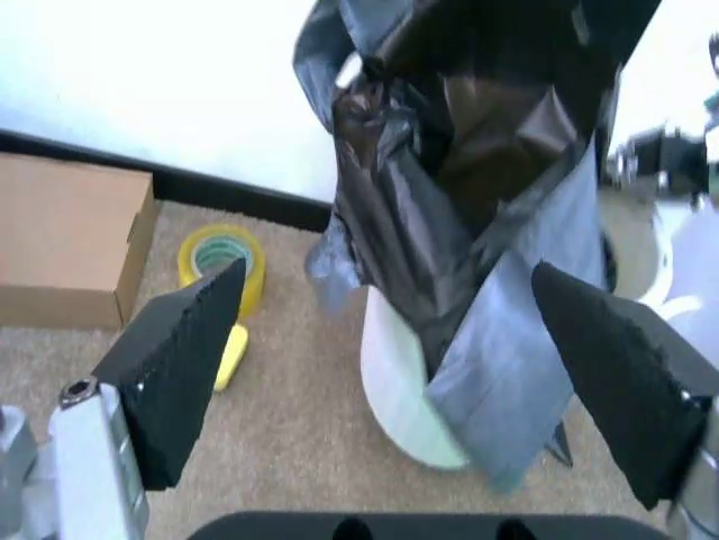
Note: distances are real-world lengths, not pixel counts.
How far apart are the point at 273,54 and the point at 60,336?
15.67 inches

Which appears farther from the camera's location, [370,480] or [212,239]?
[212,239]

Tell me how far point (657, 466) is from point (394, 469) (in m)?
0.43

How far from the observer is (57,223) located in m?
0.48

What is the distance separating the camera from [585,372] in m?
0.10

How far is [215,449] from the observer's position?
17.06 inches

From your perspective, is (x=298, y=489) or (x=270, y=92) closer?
(x=298, y=489)

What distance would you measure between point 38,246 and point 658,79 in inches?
35.80

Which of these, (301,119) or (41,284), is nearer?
(41,284)

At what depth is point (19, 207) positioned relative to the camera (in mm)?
477

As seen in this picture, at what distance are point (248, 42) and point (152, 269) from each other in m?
0.29

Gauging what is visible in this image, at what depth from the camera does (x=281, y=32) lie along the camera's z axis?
0.51m

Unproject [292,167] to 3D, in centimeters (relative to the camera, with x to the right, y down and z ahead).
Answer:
(-11.3, -13.6, 62.2)

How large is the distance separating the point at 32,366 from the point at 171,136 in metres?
0.30

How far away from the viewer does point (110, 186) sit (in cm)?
53.8

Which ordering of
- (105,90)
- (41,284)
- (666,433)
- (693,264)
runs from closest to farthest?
(666,433) < (41,284) < (105,90) < (693,264)

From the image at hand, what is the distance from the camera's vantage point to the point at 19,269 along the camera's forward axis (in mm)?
432

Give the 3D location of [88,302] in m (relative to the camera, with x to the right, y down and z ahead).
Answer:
(-0.338, 0.027, 0.449)

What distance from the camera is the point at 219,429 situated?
1.468 ft

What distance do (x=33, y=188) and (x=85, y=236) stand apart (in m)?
0.10

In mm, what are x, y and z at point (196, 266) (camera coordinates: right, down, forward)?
(-237, -8, 528)

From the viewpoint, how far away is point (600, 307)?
0.311 feet

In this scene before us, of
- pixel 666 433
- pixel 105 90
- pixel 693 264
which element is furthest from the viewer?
pixel 693 264
